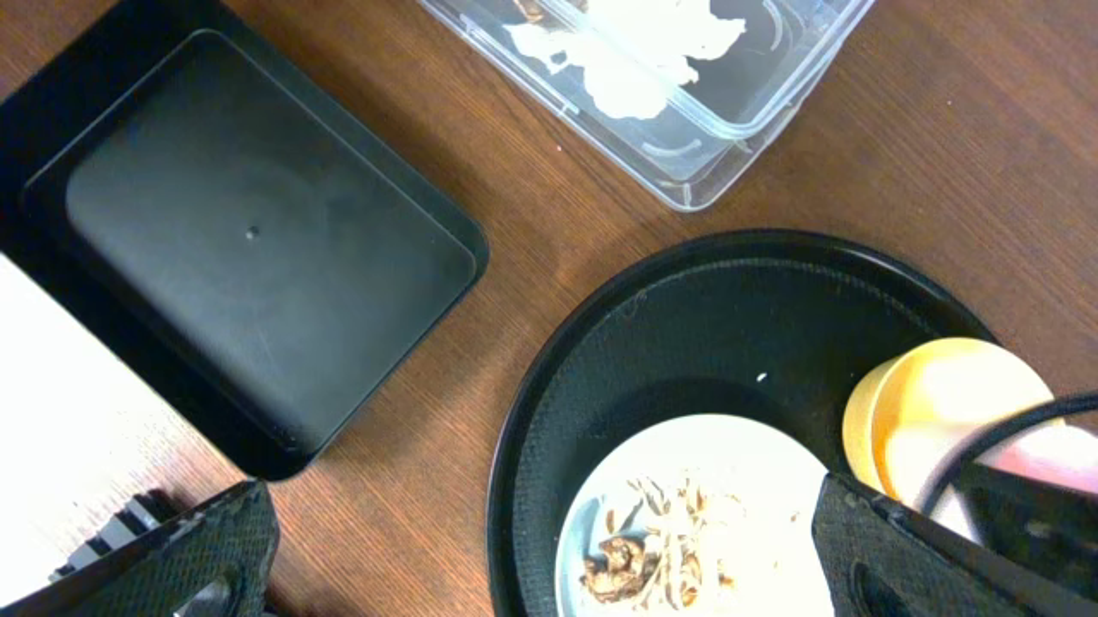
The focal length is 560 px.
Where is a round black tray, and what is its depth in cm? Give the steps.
Position in the image: (745, 324)
Opposite edges: (489, 492), (923, 278)
Apparent size = √((923 - 489)² + (492 - 278)²) = 484 px
Actual size ≈ 31.0 cm
Distance = focal length · actual size / apparent size = 560 · 31.0 / 484 = 35.9 cm
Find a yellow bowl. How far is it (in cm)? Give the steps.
Position in the image: (958, 384)
Opposite edges: (851, 467), (1006, 351)
Apparent size = √((1006 - 851)² + (467 - 351)²) = 194 px
Actual size ≈ 11.1 cm
Distance = focal length · actual size / apparent size = 560 · 11.1 / 194 = 32.0 cm
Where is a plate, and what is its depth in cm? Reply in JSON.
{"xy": [748, 460], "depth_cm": 34.6}
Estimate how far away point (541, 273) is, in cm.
36.3
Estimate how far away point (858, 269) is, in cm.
36.8
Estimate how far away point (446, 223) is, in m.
0.354
